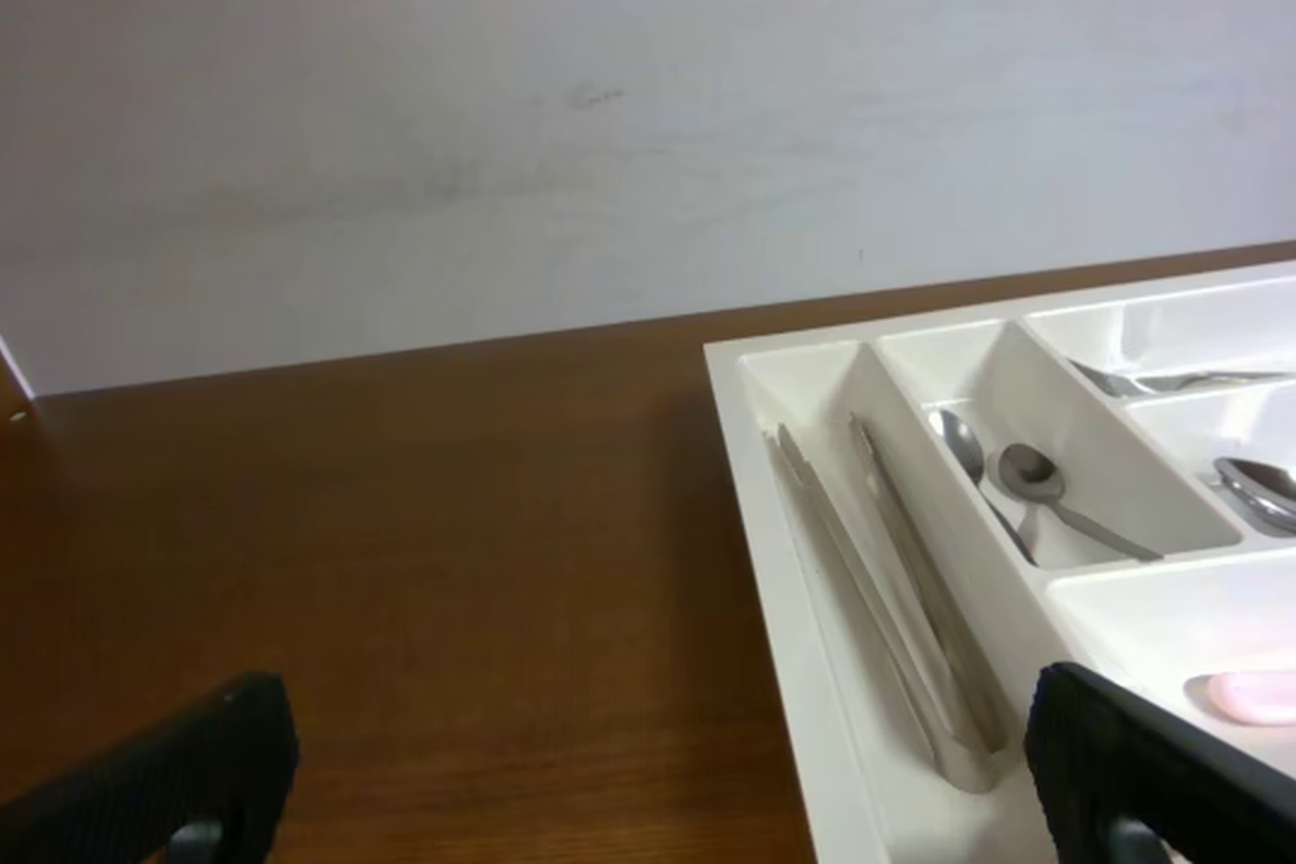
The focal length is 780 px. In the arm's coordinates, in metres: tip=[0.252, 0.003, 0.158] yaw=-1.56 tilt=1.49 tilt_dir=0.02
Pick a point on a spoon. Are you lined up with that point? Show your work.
Spoon: at (1030, 471)
Going straight down, the gripper lands: below the picture
Error right in the picture ≈ 0.162 m
Error up in the picture ≈ 0.253 m
Picture right, in the arm's axes = (cos(yaw), sin(yaw)) = (cos(-1.56), sin(-1.56)) = (0.011, -1.000)
Picture up, in the arm's axes = (-sin(yaw), cos(yaw)) = (1.000, 0.011)
Move = error right × picture right + error up × picture up = 0.162 × (0.011, -1.000) + 0.253 × (1.000, 0.011) = (0.255, -0.159) m
Target = tip + move = (0.252, 0.003) + (0.255, -0.159) = (0.507, -0.156) m
Distance to move = √(0.255² + (-0.159)²) = 0.301 m
Lined up (within 0.02 m)? 0.301 ≥ 0.02, so no
